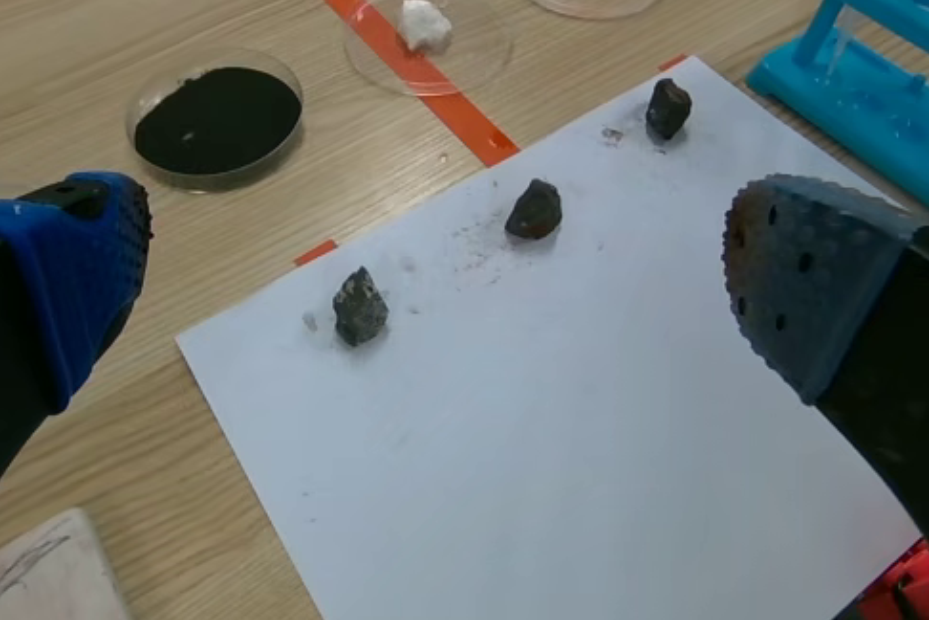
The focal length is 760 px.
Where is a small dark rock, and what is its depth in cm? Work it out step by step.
Position in the image: (536, 219)
Endpoints: (524, 239), (551, 185)
Size in pixels = √((551 − 524)² + (239 − 185)²) = 60 px
Actual size ≈ 2.6 cm
Depth = focal length × actual size ÷ size in pixels = 760 × 2.6 ÷ 60 = 32.9 cm
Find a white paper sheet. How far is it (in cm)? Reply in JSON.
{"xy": [561, 464], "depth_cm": 27.2}
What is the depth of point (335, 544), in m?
0.258
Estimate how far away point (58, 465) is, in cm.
27.8
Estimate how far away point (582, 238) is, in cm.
33.0
